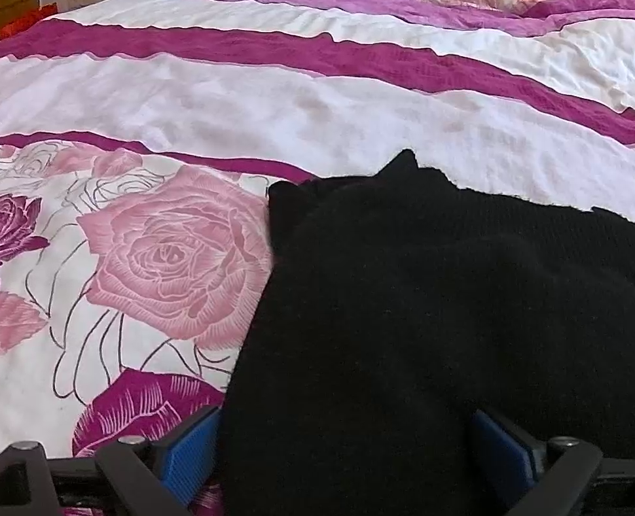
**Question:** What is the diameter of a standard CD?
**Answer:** A standard CD is 12 centimetres across.

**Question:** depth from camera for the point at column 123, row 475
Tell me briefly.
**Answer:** About 8.0 cm.

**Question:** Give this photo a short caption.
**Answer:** Gripper over black cloth on floral bedding

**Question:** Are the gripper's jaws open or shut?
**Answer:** Open

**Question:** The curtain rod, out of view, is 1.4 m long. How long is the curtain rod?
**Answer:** 1.4 m

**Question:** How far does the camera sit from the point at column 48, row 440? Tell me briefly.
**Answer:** That's 13.5 cm.

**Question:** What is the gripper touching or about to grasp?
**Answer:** Black fabric

